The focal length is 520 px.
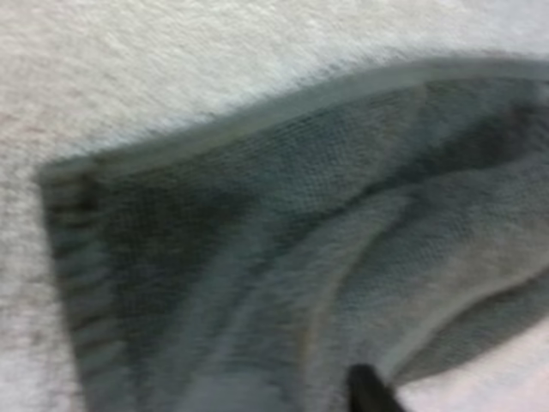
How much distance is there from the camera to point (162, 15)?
13.3 cm

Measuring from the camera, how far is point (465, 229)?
0.537 feet

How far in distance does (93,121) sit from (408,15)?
11.3 centimetres

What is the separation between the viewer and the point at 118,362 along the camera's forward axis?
0.358ft

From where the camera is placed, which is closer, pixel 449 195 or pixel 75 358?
pixel 75 358

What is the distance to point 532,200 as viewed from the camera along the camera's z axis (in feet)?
0.59

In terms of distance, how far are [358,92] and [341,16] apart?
5.3 cm

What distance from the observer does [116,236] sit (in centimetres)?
10.2

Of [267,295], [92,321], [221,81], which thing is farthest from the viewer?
[221,81]

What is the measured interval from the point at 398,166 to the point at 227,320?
0.198 ft

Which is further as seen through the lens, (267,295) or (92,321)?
(267,295)

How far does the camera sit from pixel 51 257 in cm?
10.0

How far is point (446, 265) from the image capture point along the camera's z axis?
16.3cm

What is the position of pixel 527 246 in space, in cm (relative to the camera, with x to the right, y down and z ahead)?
(8.5, 1.1, 18.7)

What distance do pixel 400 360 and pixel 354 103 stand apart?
0.292ft

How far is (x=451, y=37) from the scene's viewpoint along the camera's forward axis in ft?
0.65

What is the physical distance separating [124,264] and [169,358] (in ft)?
0.08

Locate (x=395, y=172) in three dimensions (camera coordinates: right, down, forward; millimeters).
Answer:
(29, -12, 140)

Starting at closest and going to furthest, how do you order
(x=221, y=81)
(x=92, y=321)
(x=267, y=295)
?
(x=92, y=321)
(x=267, y=295)
(x=221, y=81)

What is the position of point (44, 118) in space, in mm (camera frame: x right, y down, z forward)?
(-57, -23, 124)

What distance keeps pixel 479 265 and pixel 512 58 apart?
2.75 inches

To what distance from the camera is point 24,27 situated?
11.6 cm
